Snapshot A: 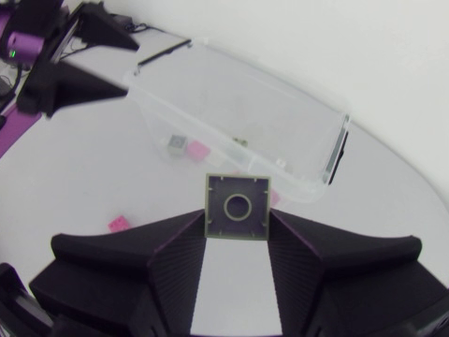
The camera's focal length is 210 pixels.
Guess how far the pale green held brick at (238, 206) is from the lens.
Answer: 10.1 centimetres.
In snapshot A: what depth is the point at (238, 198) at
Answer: 10.1 centimetres.
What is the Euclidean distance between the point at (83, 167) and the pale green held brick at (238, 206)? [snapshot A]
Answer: 39.5 centimetres.
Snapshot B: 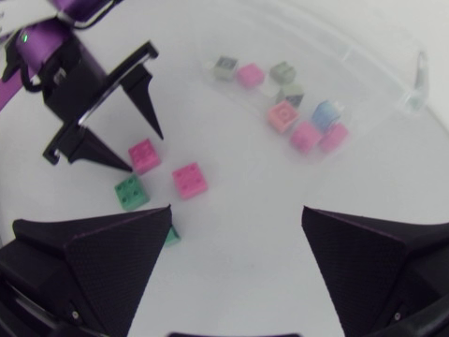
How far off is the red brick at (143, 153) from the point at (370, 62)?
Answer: 24.8 centimetres.
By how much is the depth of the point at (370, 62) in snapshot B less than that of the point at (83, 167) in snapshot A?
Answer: 26.0 centimetres.
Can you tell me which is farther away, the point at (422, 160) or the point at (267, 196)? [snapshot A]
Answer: The point at (422, 160).
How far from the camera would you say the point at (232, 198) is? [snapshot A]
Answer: 10.1 centimetres.
